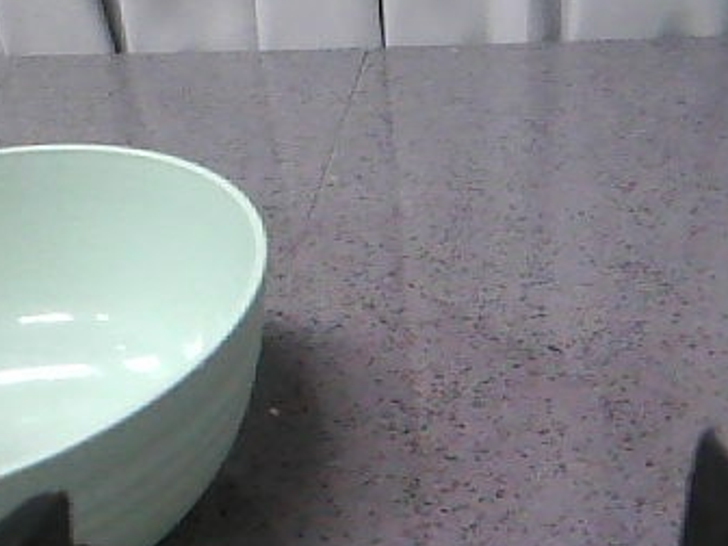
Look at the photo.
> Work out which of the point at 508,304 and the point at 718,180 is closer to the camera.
point at 508,304
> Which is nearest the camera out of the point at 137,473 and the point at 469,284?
point at 137,473
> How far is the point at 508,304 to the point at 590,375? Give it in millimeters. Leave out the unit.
59
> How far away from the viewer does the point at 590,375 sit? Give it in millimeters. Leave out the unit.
421
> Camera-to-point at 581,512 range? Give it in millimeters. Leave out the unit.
360
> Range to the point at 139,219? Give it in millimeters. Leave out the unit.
407
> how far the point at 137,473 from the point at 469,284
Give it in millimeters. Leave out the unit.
233
